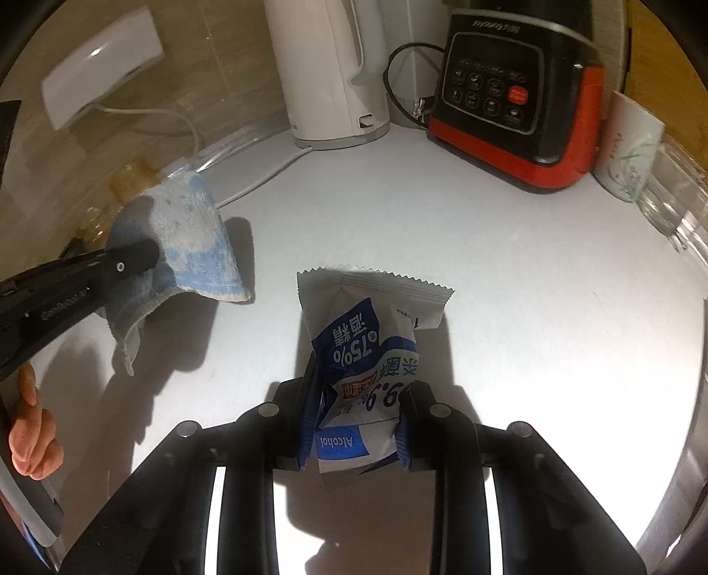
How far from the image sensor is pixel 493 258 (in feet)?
0.627

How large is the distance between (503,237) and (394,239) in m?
0.094

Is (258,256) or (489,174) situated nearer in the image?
(258,256)

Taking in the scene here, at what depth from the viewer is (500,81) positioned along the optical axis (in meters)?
0.175

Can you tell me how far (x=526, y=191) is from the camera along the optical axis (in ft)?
0.766

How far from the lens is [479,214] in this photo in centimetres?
22.1

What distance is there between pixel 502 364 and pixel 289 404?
13.0 centimetres

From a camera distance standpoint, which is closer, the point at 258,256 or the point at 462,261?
the point at 462,261

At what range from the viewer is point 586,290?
15.9cm

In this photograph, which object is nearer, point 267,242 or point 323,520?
point 323,520

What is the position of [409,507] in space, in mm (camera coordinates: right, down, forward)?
(30, 114, 108)

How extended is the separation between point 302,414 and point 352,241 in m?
0.167

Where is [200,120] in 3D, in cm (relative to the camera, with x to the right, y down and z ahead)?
(-24.6, -27.7, 32.5)

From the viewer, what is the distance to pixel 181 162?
1.147 feet

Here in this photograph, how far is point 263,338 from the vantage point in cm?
18.2

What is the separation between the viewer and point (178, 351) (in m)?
0.184

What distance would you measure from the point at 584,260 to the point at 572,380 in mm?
116

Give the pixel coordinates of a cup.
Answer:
[629,151]
